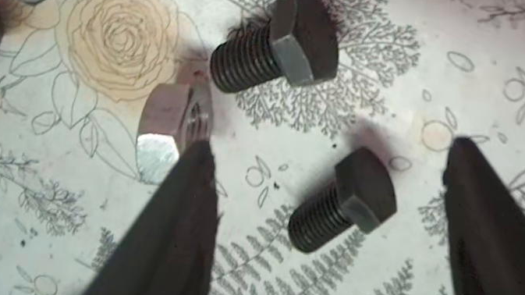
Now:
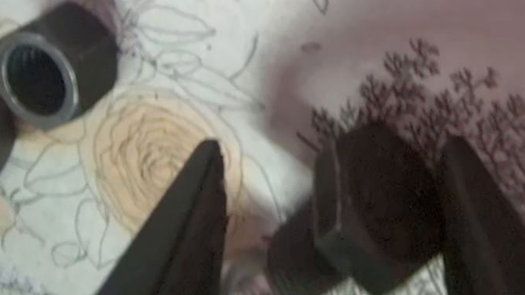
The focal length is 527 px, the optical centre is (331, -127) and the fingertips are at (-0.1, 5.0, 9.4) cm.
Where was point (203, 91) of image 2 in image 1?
out of view
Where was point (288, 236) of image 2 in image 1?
[234, 43]
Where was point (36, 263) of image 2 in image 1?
[18, 136]
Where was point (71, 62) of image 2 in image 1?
out of view
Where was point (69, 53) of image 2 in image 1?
out of view
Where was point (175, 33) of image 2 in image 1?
out of view
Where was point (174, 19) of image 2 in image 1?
out of view
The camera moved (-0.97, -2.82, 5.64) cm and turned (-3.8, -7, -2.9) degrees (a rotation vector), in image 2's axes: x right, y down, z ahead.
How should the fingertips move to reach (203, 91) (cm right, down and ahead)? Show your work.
Same point in image 1: out of view, so can't triangulate
Depth by eye ~ 10.9 cm
Right of the camera ~ -2.7 cm
Down from the camera ~ 4.2 cm
From the fingertips = (right, down, depth) - fingertips = (-2.7, 4.2, 10.9) - (-0.1, 5.0, 9.4) = (-2.6, -0.8, 1.5) cm
Would the fingertips close on that exact spot? no
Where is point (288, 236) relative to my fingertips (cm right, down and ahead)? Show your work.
Same point in image 1: (234, 43)
Lens distortion: small
Corrected for the turn = (234, 43) rotated by (3.8, 7, 2.9) degrees = (293, 0)
Disparity in y = 0 - 236 = -236 px
Pixels from centre = 0 - (-127) = 127 px
Depth = (focal length * move down - pixels from centre * move ahead) / disparity = (527 * (-2.82) - 127 * 5.64) / (-236) = (-1486.14 - 716.28) / (-236) = -2202.42 / (-236) = 9.3 cm
Right of the camera ~ -0.8 cm
Down from the camera ~ 6.1 cm
From the fingertips = (right, down, depth) - fingertips = (-0.8, 6.1, 9.3) - (-0.1, 5.0, 9.4) = (-0.7, 1.1, -0.1) cm
Would the fingertips close on that exact spot? yes
